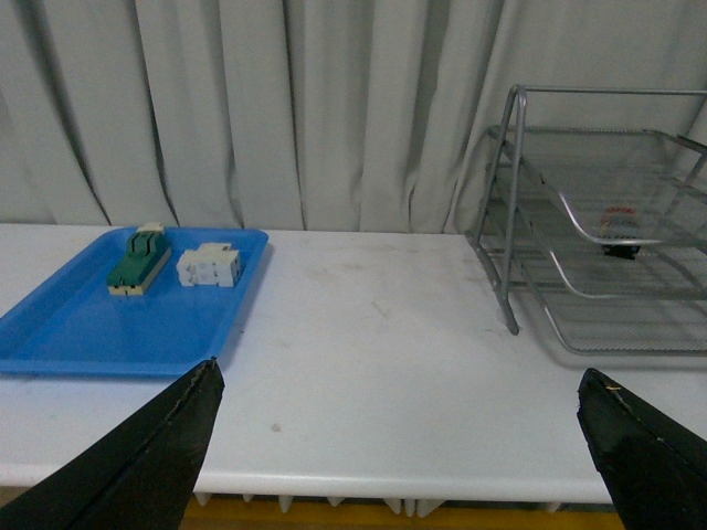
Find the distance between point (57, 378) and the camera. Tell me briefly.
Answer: The camera sees point (57, 378) at a depth of 0.459 metres.
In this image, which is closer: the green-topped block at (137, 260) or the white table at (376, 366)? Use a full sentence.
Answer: Between the green-topped block at (137, 260) and the white table at (376, 366), the one closer to the camera is the white table.
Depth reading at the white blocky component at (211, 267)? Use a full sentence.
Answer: From where the picture was taken, the white blocky component at (211, 267) is about 0.588 metres away.
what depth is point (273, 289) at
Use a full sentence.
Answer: The distance between the camera and point (273, 289) comes out to 0.606 metres.
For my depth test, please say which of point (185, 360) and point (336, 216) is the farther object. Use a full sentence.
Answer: Of point (185, 360) and point (336, 216), the camera is farther from point (336, 216).
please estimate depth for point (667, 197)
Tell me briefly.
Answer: Point (667, 197) lies at roughly 0.657 metres from the camera.
